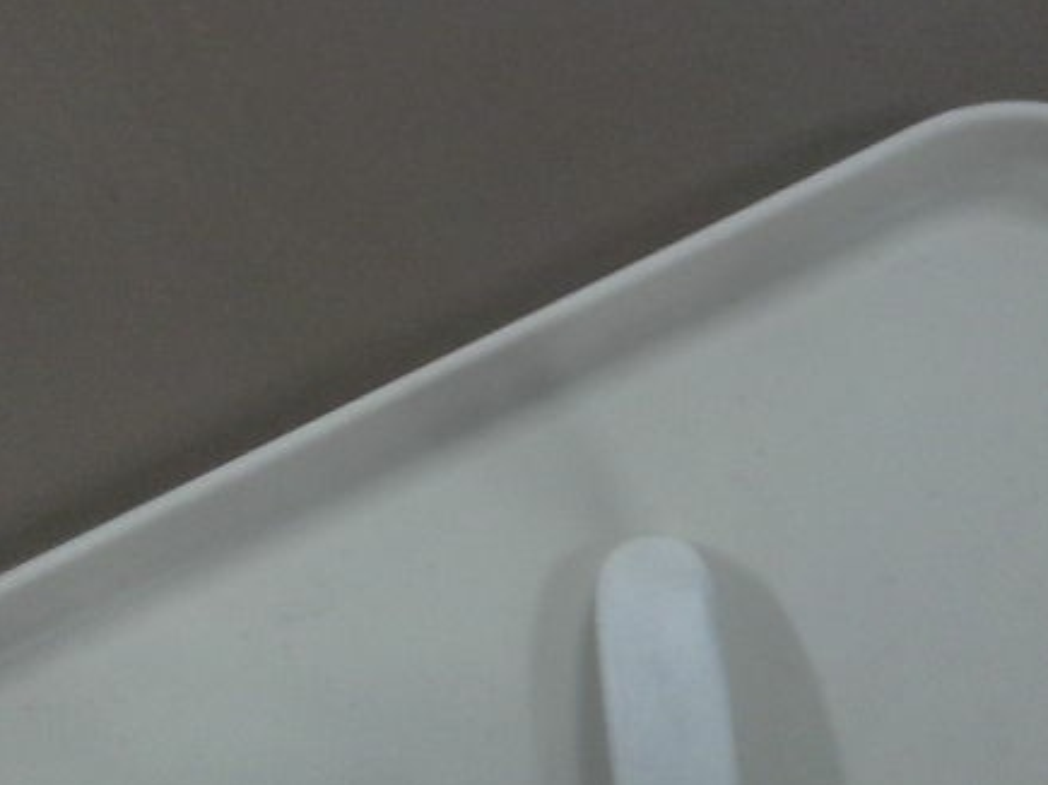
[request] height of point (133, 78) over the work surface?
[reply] It's 0.0 cm up.
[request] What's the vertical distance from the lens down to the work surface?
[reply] The camera is at 17.2 cm.
